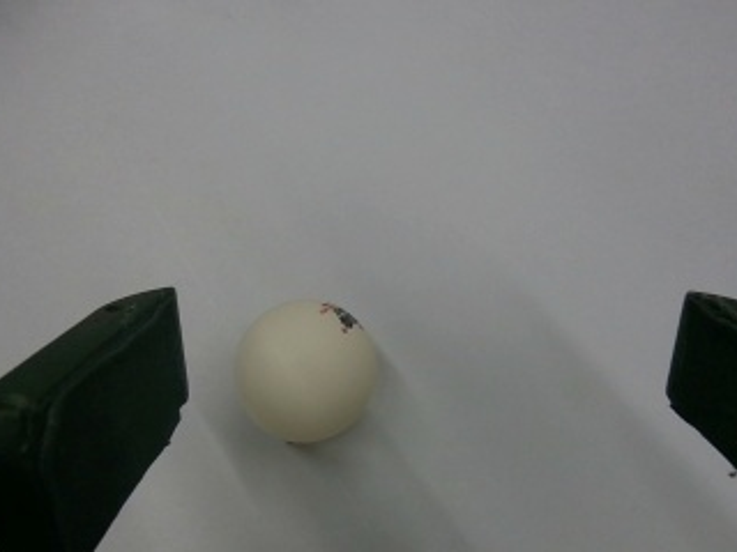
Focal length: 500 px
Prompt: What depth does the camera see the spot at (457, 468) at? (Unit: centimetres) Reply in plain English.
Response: The camera sees the spot at (457, 468) at a depth of 15.2 centimetres.

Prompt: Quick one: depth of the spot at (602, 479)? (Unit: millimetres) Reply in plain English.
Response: The spot at (602, 479) lies at roughly 155 millimetres from the camera.

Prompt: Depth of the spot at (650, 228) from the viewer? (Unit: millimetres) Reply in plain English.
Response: The spot at (650, 228) lies at roughly 205 millimetres from the camera.

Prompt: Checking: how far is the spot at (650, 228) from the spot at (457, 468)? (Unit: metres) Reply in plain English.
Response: The estimated distance from the spot at (457, 468) to the spot at (650, 228) is 0.131 metres.

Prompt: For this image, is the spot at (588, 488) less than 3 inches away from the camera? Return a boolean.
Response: False

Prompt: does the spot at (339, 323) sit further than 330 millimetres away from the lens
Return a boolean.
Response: False

